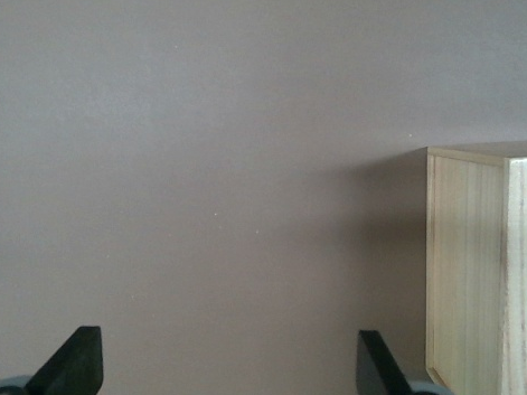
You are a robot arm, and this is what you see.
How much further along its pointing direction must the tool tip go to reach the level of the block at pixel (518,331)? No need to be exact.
262 millimeters along the approach axis.
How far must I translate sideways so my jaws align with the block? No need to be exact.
274 millimeters to the right, roughly.
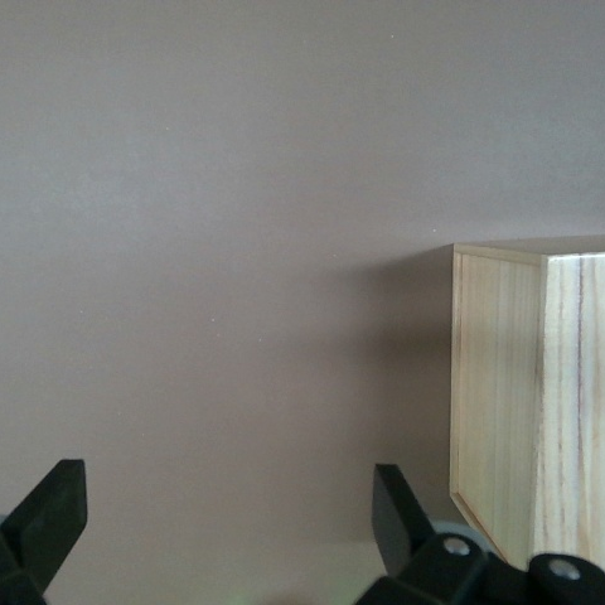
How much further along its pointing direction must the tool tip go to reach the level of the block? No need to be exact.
257 millimeters along the approach axis.
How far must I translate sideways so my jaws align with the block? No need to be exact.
266 millimeters to the right, roughly.
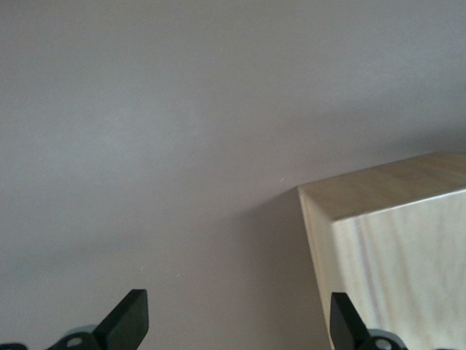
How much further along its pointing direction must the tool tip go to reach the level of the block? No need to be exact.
189 millimeters along the approach axis.
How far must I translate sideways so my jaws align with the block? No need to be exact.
183 millimeters to the right, roughly.
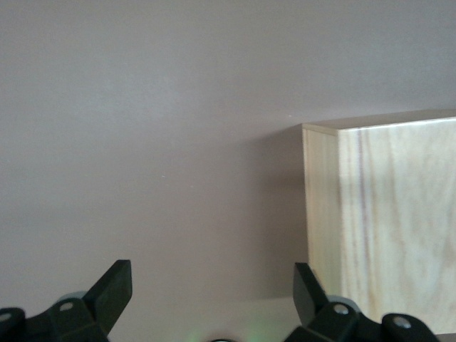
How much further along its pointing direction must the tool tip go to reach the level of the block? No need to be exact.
223 millimeters along the approach axis.
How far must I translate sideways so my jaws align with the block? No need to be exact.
220 millimeters to the right, roughly.
